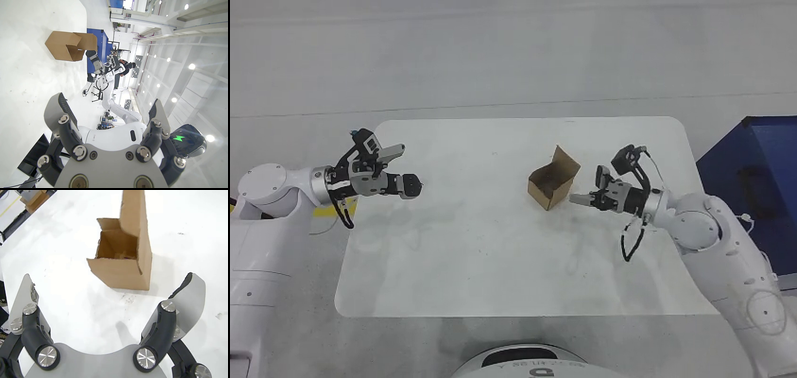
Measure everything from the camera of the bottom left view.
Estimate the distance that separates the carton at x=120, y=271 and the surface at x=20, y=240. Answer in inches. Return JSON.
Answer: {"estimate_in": 20.5}
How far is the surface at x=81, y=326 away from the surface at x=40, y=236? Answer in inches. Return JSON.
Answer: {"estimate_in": 14.7}
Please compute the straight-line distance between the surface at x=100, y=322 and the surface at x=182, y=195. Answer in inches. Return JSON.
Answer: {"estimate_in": 13.5}
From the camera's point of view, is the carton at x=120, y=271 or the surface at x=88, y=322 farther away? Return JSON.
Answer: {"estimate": "surface at x=88, y=322"}
